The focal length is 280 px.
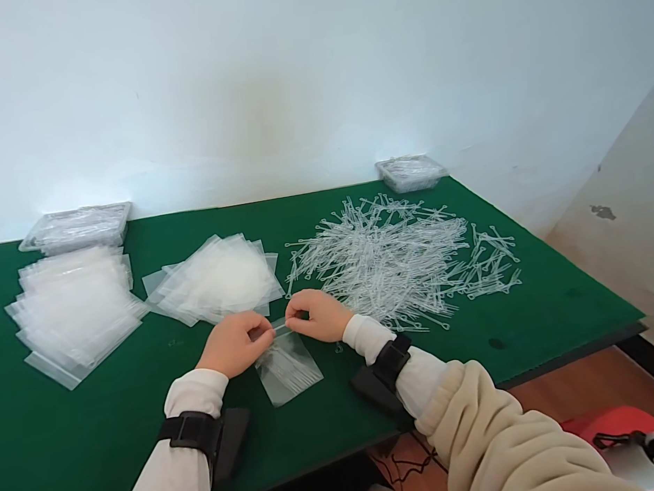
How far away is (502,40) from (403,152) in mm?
661

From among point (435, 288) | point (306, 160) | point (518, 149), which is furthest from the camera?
point (518, 149)

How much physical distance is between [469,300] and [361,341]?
260mm

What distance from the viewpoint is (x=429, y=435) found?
1.115 feet

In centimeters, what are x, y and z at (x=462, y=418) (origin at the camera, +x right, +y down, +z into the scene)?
(15.3, 19.6, 31.7)

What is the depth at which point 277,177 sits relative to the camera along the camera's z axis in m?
0.772

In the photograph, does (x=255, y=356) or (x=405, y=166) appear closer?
(x=255, y=356)

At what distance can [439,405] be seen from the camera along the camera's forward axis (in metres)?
0.338

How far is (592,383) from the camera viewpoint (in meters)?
1.074

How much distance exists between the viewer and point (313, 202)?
76.1cm

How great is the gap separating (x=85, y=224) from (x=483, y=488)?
78.0 centimetres

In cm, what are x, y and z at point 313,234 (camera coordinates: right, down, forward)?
(-3.2, -2.6, 65.9)

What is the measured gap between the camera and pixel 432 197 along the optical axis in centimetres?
77.5

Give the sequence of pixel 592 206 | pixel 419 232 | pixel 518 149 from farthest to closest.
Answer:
pixel 592 206, pixel 518 149, pixel 419 232

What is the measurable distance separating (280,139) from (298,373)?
1.909ft

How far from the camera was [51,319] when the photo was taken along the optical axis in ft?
1.461

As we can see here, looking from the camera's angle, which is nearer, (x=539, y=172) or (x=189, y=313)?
(x=189, y=313)

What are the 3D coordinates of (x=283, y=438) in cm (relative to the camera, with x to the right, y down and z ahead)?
(-7.0, 30.9, 44.8)

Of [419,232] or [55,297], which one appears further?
[419,232]

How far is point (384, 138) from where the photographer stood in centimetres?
79.3

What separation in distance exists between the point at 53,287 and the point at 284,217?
45.2 cm

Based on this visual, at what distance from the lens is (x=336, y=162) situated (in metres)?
0.777

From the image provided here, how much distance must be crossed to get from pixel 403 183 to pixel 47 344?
0.769 metres
